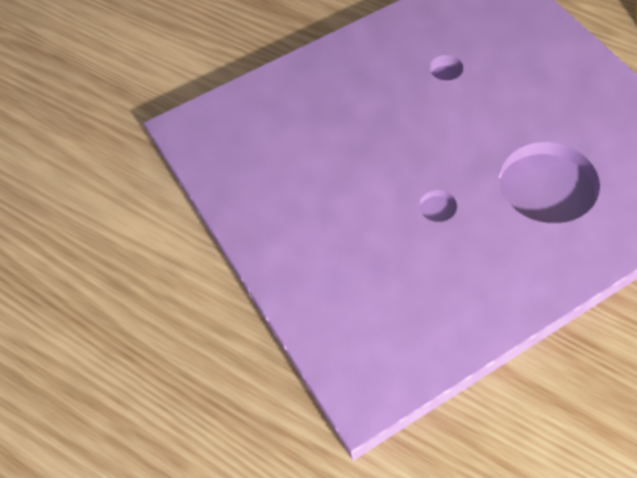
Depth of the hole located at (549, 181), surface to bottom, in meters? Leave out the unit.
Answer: 0.007
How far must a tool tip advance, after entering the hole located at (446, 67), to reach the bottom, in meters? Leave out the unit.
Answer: 0.006
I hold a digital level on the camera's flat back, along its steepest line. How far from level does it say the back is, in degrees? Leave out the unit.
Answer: 32
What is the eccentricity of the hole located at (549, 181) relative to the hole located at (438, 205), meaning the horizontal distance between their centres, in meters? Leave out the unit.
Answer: 0.042
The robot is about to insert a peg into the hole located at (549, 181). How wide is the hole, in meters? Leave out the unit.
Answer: 0.036
